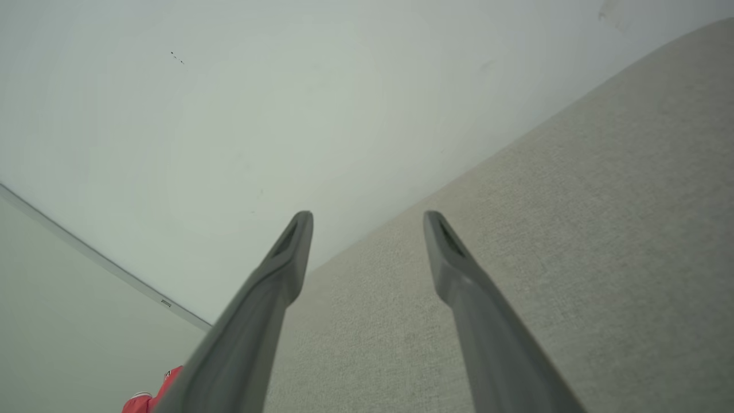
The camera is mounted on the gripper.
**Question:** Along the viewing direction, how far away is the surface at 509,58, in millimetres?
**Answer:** 513 mm

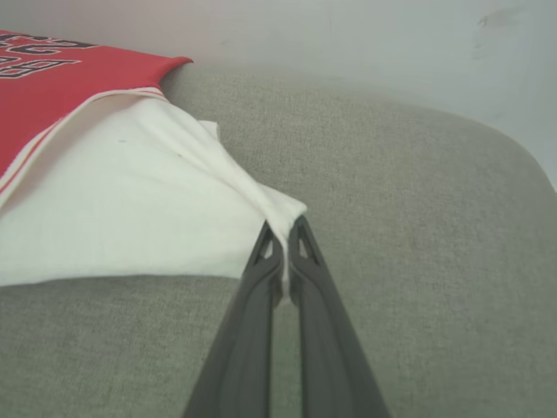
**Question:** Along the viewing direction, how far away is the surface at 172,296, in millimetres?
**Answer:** 156 mm

